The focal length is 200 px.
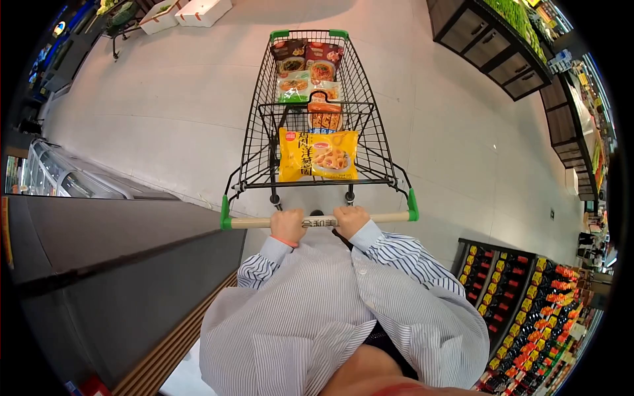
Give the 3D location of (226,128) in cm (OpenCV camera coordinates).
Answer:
(-60.7, -48.1, 126.9)

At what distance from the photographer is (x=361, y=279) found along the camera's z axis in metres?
0.265

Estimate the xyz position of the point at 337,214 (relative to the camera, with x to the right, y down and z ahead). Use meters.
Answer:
(0.057, 0.040, 0.489)

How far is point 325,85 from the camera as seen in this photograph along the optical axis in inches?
38.24

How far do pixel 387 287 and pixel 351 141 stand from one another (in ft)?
1.775

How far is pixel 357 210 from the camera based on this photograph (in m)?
0.476

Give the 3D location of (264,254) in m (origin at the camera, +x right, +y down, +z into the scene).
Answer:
(-0.112, 0.127, 0.439)

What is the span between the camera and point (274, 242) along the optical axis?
17.39 inches

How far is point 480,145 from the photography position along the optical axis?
132.1 cm

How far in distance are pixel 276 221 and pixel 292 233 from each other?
46mm

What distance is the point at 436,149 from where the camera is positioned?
1.416 m

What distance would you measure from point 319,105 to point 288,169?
1.565ft

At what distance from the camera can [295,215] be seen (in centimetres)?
46.0

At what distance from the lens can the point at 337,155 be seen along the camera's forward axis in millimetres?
657

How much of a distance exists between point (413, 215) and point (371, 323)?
390 mm

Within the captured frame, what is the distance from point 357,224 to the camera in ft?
1.517
